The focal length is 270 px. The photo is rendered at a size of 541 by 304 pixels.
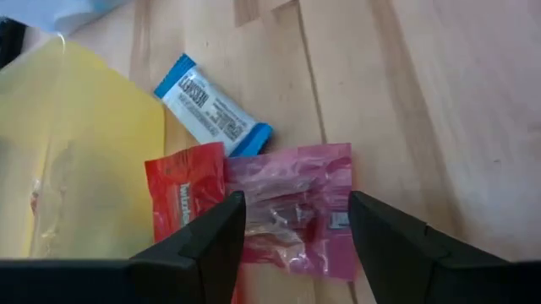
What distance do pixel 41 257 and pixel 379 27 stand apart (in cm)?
17.2

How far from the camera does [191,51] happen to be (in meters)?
0.188

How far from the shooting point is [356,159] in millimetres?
119

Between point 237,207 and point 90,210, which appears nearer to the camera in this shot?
point 237,207

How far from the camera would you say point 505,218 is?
0.301ft

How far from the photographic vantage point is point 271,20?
0.161m

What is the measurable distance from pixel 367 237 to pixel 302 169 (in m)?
0.044

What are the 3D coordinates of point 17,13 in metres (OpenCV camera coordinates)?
(-0.242, -0.133, 0.258)

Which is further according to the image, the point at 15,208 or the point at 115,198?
the point at 15,208

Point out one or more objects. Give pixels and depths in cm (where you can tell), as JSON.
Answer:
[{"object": "pink see-through packet", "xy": [295, 210]}, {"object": "blue-and-white bar", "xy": [211, 106], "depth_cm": 15.2}, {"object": "red packet", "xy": [183, 198], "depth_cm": 13.9}]

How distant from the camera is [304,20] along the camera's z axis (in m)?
0.149

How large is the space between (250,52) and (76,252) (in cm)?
13.3

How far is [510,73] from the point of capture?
0.100 metres

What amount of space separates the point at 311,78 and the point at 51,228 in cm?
13.1

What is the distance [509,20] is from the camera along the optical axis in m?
0.105

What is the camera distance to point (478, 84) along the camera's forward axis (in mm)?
105

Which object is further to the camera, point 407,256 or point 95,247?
point 95,247

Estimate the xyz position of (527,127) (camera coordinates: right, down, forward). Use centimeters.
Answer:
(8.9, -1.0, 9.4)
